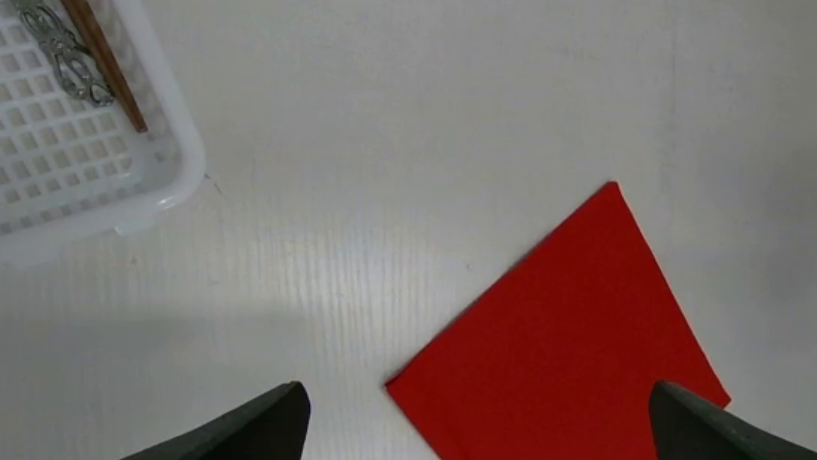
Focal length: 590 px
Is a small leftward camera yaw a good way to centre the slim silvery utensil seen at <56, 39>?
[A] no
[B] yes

B

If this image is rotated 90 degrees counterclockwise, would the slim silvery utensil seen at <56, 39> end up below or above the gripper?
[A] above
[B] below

B

